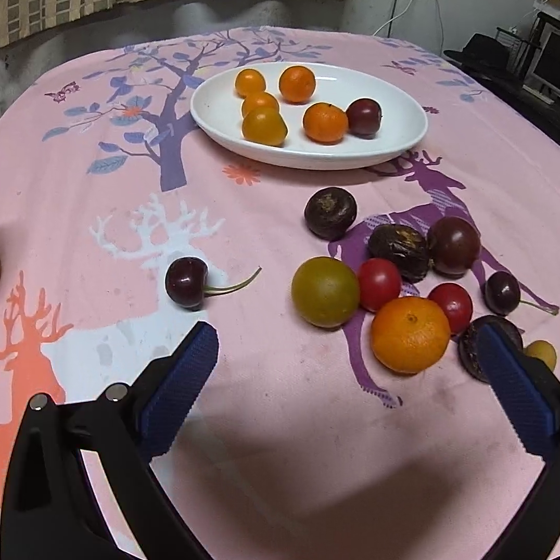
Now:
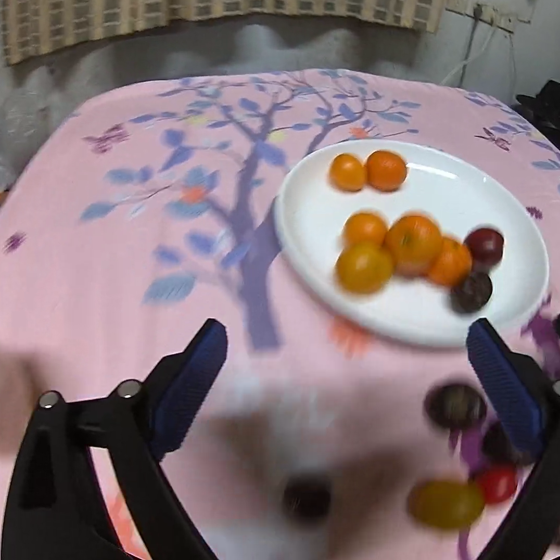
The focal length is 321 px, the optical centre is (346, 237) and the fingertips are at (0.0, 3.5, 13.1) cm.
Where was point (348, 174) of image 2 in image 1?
[251, 80]
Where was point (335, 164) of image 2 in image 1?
[239, 75]
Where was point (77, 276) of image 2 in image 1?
[37, 171]
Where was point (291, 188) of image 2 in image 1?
[203, 91]
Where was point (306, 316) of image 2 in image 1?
[209, 163]
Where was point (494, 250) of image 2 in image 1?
[371, 113]
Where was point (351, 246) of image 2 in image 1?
[247, 115]
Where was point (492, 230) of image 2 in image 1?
[368, 100]
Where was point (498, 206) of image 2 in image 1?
[384, 94]
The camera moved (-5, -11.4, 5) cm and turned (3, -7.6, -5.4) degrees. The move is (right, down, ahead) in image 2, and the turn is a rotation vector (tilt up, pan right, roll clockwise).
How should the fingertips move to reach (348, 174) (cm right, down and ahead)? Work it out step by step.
Match in image 1: (251, 80)
Lens distortion: too large to triangulate
Depth by eye: about 30.8 cm
Right of the camera = (x - centre x) * depth / focal length = (348 - 346) * 30.8 / 321 = 0.2 cm
Down from the camera = (y - centre y) * depth / focal length = (174 - 237) * 30.8 / 321 = -6.0 cm
From the fingertips = (right, down, depth) - fingertips = (0.2, -6.0, 30.8) - (0.0, 3.5, 13.1) = (0.2, -9.5, 17.7) cm
Would closing now pinch that exact spot? no
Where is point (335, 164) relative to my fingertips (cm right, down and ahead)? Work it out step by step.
Match in image 1: (239, 75)
Lens distortion: too large to triangulate
Depth by eye: about 31.0 cm
Right of the camera: about -1.1 cm
Down from the camera: about -7.2 cm
From the fingertips = (right, down, depth) - fingertips = (-1.1, -7.2, 31.0) - (0.0, 3.5, 13.1) = (-1.1, -10.7, 17.9) cm
Would closing now pinch that exact spot? no
